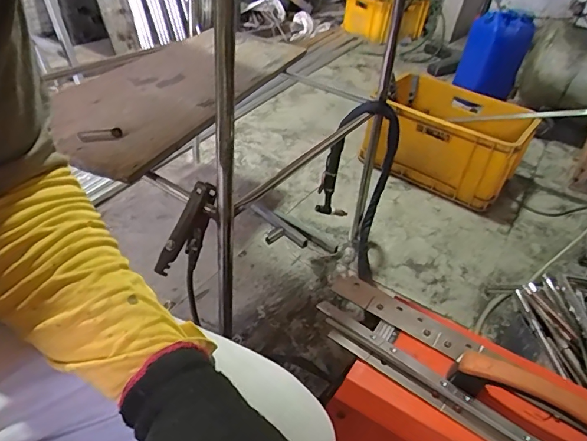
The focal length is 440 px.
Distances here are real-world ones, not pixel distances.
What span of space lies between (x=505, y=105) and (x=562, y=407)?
1415 mm

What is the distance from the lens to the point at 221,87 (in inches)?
22.14

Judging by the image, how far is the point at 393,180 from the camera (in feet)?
5.27

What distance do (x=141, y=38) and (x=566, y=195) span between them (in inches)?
83.73

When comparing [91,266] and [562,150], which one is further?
[562,150]

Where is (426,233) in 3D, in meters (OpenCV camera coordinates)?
(0.427, 0.042, 1.416)

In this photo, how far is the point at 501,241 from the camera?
55.96 inches

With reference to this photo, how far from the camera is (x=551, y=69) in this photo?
76.13 inches

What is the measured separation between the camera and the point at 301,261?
1236 mm

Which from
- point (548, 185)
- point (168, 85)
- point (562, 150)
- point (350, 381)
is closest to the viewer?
point (350, 381)

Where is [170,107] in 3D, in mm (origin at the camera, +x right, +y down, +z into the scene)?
(-243, -222, 873)

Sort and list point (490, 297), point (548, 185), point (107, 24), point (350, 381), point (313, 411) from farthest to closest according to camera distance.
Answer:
point (107, 24) → point (548, 185) → point (490, 297) → point (350, 381) → point (313, 411)

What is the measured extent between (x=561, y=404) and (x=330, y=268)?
779mm

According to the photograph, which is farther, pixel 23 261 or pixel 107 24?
pixel 107 24

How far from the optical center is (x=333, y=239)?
52.38 inches

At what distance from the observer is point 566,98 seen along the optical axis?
189.7 centimetres

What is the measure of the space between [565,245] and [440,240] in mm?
372

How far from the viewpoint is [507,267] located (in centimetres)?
133.4

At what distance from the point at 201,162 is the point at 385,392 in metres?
1.22

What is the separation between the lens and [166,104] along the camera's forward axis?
2.882 ft

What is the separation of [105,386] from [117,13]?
2.45m

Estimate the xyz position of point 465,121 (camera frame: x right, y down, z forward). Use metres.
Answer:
(0.679, -0.388, 1.746)

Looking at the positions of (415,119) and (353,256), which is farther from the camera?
(415,119)
